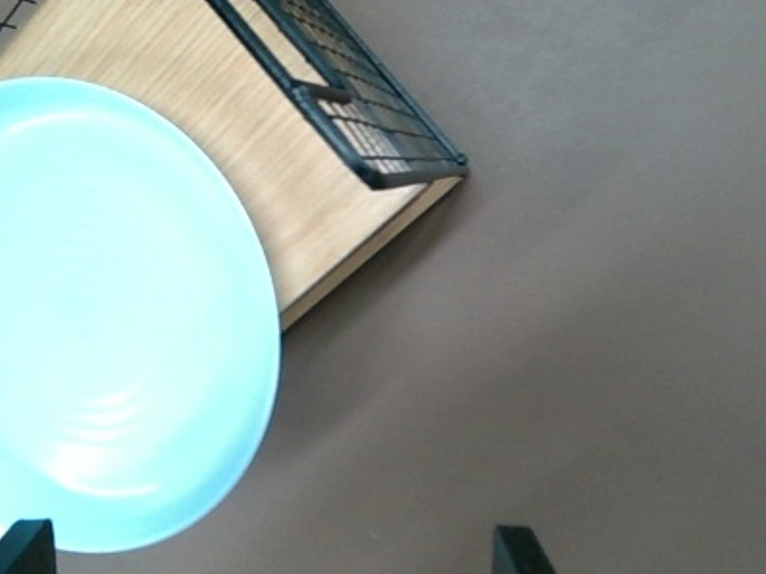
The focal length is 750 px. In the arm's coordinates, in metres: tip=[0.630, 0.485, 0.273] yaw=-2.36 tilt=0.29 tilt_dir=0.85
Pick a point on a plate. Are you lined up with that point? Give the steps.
Plate: at (70, 311)
Going straight down, the gripper lands at: (446, 309)
Gap right in the image ≈ -0.132 m
Gap up in the image ≈ 0.025 m
Image right, in the arm's axes = (cos(yaw), sin(yaw)) = (cos(-2.36), sin(-2.36)) = (-0.710, -0.704)
Image up, in the arm's axes = (-sin(yaw), cos(yaw)) = (0.704, -0.710)
Move = gap right * image right + gap up * image up = -0.132 * (-0.710, -0.704) + 0.025 * (0.704, -0.710) = (0.111, 0.075) m
Target = tip + move = (0.630, 0.485) + (0.111, 0.075) = (0.741, 0.560) m
Distance to move = sqrt(0.111^2 + 0.075^2) = 0.134 m
Lined up (within 0.02 m)? 0.134 >= 0.02, so no
